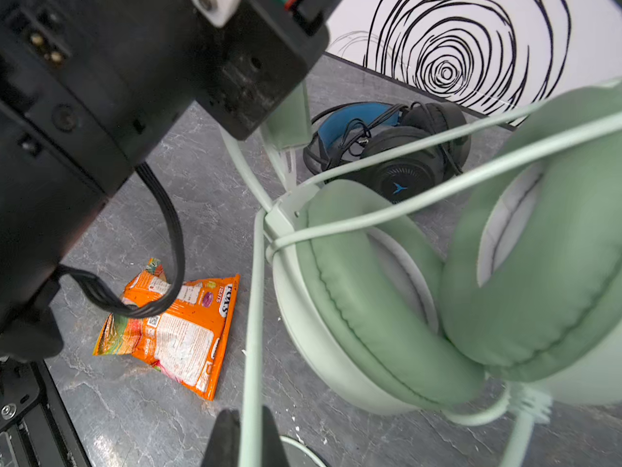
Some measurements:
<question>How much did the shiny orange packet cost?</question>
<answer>I can't tell from the photo.</answer>
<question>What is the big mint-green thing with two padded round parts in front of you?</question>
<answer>It is a pair of over-ear headphones.</answer>
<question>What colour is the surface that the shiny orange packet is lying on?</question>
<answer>Grey</answer>
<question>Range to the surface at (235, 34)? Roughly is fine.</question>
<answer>roughly 9 cm</answer>
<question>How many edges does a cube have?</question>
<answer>A cube has twelve edges.</answer>
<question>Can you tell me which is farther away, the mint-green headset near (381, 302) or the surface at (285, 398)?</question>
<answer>the surface at (285, 398)</answer>
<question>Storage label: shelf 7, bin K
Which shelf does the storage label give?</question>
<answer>Shelf 7</answer>
